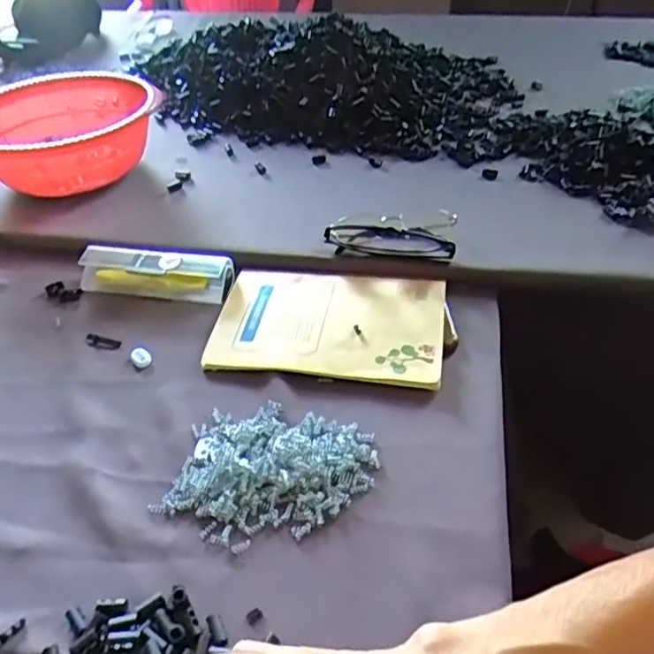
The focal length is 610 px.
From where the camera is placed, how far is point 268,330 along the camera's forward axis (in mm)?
562

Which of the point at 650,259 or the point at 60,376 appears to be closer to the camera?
the point at 60,376

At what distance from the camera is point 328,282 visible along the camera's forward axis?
601 millimetres

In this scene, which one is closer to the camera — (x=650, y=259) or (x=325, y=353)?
(x=325, y=353)

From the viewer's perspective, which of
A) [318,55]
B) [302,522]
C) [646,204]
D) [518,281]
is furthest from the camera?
[318,55]

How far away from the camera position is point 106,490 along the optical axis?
0.453 metres

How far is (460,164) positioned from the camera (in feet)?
2.561

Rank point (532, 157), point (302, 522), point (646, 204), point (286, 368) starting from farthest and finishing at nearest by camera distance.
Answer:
point (532, 157)
point (646, 204)
point (286, 368)
point (302, 522)

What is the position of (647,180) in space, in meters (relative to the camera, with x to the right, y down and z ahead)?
(0.355, -0.162, 0.679)

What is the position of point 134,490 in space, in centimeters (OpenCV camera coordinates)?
(-14.2, 12.1, 45.3)

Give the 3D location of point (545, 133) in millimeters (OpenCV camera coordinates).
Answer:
(286, -254, 802)

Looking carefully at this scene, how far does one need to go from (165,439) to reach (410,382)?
0.671ft

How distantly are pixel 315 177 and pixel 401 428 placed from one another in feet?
1.396

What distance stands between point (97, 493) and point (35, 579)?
0.224 feet

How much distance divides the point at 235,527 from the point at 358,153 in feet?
1.803

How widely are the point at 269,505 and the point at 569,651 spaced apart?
0.212 metres

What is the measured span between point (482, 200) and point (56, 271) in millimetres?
494

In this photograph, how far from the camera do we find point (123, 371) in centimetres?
55.3

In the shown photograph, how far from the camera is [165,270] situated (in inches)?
23.80

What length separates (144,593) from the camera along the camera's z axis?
0.389 m

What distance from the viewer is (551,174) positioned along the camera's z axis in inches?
28.96

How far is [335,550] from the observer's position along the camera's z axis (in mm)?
415

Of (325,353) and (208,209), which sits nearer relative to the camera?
(325,353)
